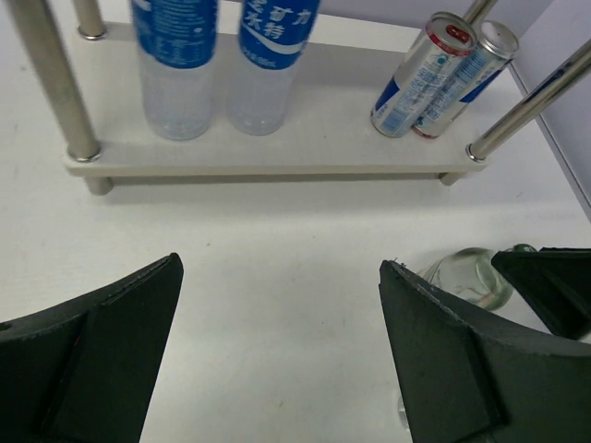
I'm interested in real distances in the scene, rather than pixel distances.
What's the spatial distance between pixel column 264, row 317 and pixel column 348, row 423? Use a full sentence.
From pixel column 264, row 317 to pixel column 348, row 423 it is 0.134m.
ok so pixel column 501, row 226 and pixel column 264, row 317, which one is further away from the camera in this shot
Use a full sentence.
Seen from the camera, of pixel column 501, row 226 and pixel column 264, row 317 the further one is pixel column 501, row 226.
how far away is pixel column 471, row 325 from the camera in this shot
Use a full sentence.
The estimated depth of pixel column 471, row 325 from the camera is 0.081m.
